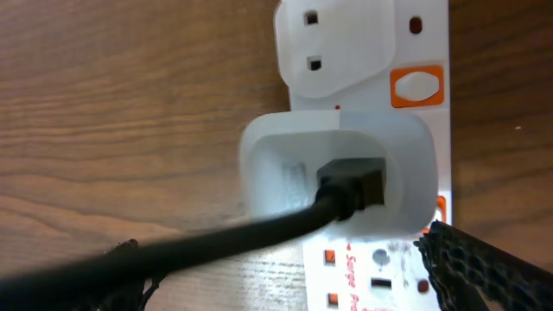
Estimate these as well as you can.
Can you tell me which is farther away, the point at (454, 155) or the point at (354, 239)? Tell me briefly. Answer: I think the point at (454, 155).
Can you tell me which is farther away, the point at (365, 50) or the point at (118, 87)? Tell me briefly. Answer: I think the point at (118, 87).
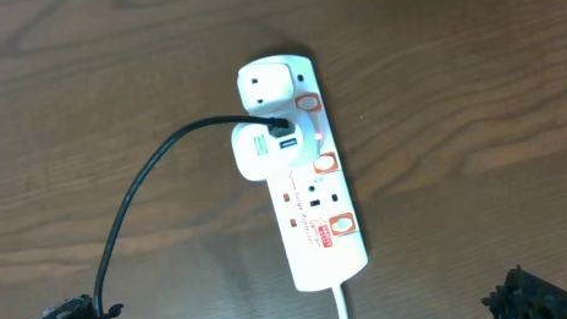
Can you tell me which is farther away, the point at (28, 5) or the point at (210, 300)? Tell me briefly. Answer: I think the point at (28, 5).
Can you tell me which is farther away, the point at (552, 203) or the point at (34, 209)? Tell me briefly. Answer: I think the point at (34, 209).
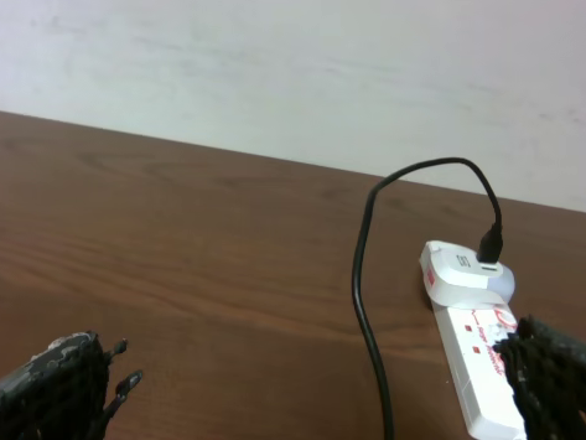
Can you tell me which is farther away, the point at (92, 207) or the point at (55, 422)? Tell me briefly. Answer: I think the point at (92, 207).
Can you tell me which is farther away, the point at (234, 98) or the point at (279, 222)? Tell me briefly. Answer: I think the point at (234, 98).
